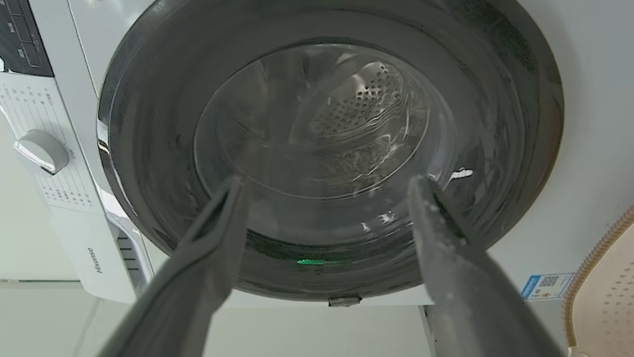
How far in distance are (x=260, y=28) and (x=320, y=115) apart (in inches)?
6.37

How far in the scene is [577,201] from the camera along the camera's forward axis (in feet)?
1.825

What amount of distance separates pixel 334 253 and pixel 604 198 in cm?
38.9

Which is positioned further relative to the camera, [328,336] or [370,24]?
[328,336]

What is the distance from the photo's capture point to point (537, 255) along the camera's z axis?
62.5 cm

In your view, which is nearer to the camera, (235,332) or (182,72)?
(182,72)

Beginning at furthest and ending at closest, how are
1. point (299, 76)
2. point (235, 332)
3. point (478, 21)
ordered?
point (235, 332) > point (299, 76) > point (478, 21)

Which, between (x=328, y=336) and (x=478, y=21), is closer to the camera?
(x=478, y=21)

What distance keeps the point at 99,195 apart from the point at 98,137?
0.150m

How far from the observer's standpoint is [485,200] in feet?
1.618

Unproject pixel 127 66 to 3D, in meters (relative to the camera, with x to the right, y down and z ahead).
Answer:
(-0.163, -0.097, 0.344)

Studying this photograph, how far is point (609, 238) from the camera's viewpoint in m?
0.474

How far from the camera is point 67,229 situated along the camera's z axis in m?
0.565

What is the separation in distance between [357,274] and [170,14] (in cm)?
42.2

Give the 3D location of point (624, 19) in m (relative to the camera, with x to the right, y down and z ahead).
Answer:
(0.318, -0.165, 0.398)

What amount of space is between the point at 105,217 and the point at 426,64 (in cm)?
45.1

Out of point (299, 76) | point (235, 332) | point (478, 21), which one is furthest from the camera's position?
point (235, 332)

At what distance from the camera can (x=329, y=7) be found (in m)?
0.336

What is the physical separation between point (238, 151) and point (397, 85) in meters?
0.206

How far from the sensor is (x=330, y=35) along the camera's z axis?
365 millimetres

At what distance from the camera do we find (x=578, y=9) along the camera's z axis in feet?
1.278

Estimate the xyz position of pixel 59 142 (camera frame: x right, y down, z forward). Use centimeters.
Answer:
(-30.5, -4.3, 47.5)

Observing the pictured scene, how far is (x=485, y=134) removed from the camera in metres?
0.435
